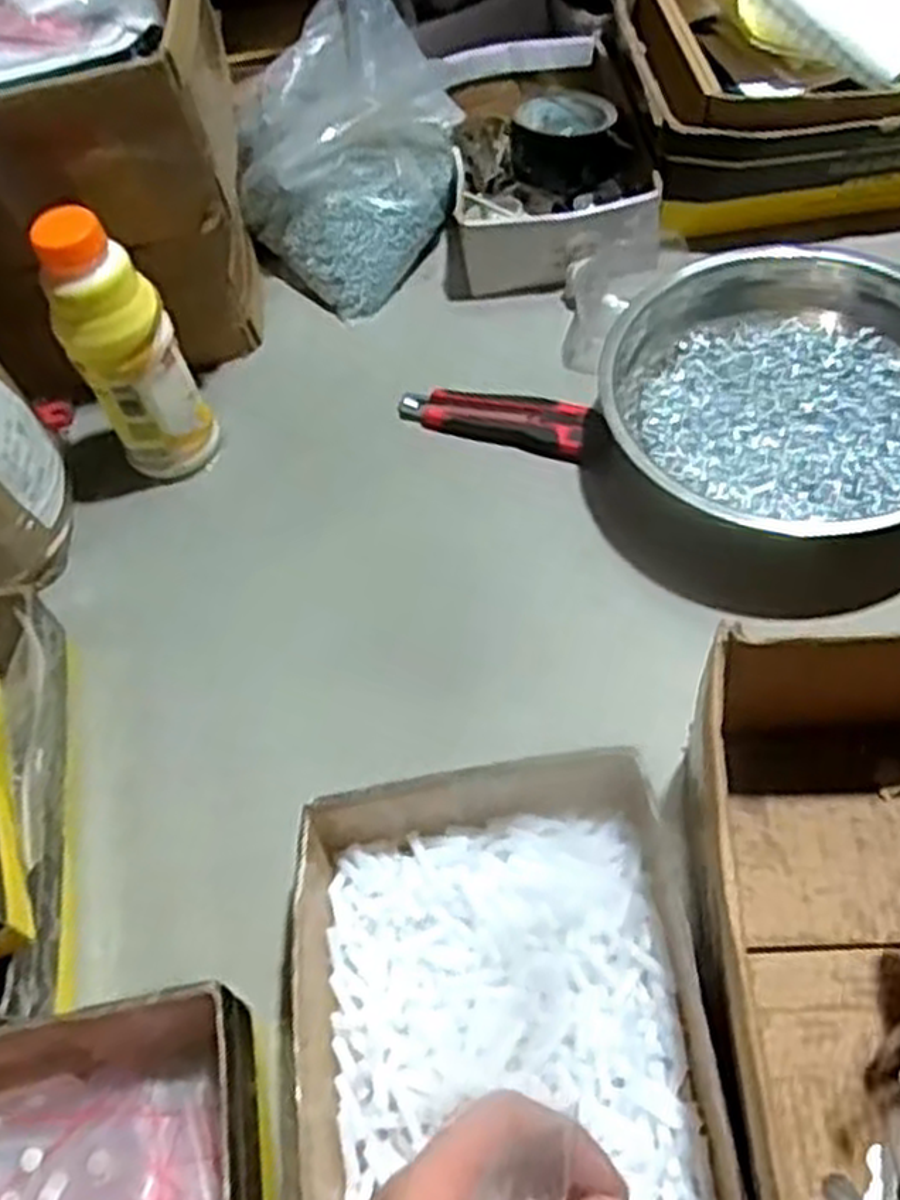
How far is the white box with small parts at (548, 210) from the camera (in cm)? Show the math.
Edges: (550, 39), (550, 289)
Real size ≈ 20.8 cm
Size in the image = 289 - 39 = 250 px
Focal length ≈ 1040 px
Distance = focal length * real size / size in the image = 1040 * 20.8 / 250 = 86.5 cm
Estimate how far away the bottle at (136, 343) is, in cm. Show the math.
Edges: (53, 206), (188, 477)
Real size ≈ 19.7 cm
Size in the image = sqrt((188 - 53)^2 + (477 - 206)^2) = 303 px
Distance = focal length * real size / size in the image = 1040 * 19.7 / 303 = 67.6 cm
